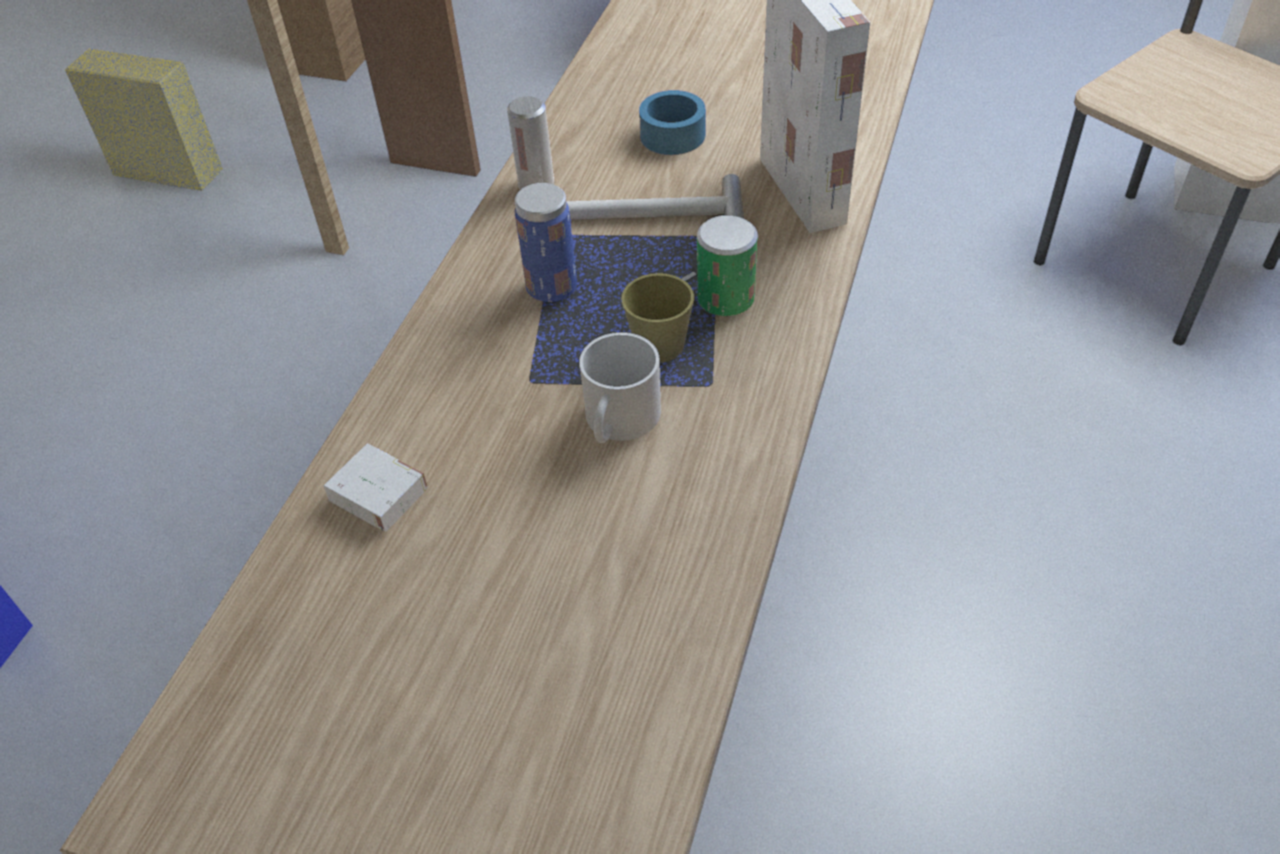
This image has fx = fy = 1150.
Guess how far the jar seen at (545, 242) is from the lens.
[a] 8 feet
[b] 5 feet
[c] 12 feet
[d] 20 feet
-> b
Looking at this photo, is the surface at (1240, 30) farther from the camera than the mug seen at (624, 403)?
[a] Yes
[b] No
-> a
How far from the camera would you say the surface at (359, 660) is?
[a] 8 feet
[b] 5 feet
[c] 3 feet
[d] 4 feet
-> d
Which one is farther, camera-wise: the surface at (322, 421) or the can seen at (530, 141)?
[a] the surface at (322, 421)
[b] the can seen at (530, 141)
-> a
